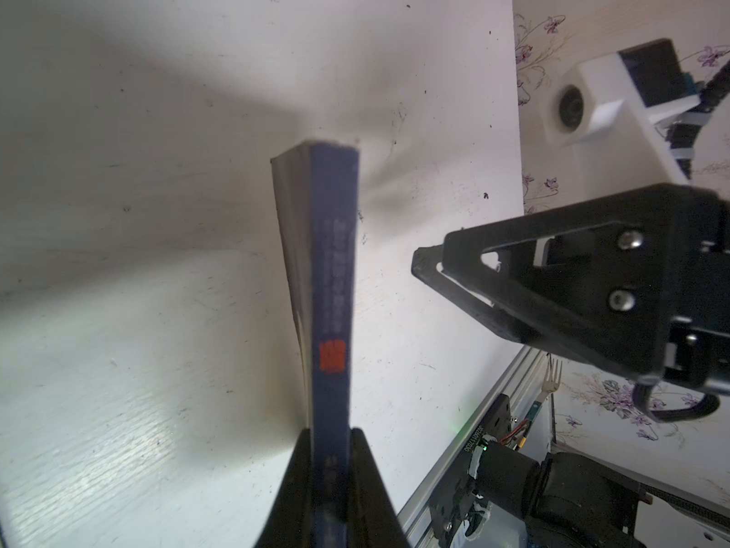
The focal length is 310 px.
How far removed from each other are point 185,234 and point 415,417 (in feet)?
0.886

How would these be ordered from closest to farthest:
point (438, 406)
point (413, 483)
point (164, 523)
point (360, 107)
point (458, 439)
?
1. point (164, 523)
2. point (360, 107)
3. point (413, 483)
4. point (438, 406)
5. point (458, 439)

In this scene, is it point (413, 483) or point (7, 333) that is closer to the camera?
point (7, 333)

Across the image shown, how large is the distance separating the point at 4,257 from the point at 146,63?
3.92 inches

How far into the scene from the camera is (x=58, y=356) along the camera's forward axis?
0.388ft

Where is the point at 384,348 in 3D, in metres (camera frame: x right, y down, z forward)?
(0.016, 0.062, 0.278)

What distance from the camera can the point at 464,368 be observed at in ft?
1.287

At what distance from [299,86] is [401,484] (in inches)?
13.25

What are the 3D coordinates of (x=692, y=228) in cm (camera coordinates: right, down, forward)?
(11.1, -1.5, 11.8)

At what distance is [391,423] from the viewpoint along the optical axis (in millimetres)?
292

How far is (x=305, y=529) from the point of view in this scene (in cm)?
6.1

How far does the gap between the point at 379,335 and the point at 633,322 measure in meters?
0.176

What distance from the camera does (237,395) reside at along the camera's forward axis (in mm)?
179

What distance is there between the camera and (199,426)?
16.4cm

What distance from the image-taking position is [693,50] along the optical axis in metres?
0.416

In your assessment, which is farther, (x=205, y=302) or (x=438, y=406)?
(x=438, y=406)

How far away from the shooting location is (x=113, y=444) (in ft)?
0.443

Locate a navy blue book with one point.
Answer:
(330,285)
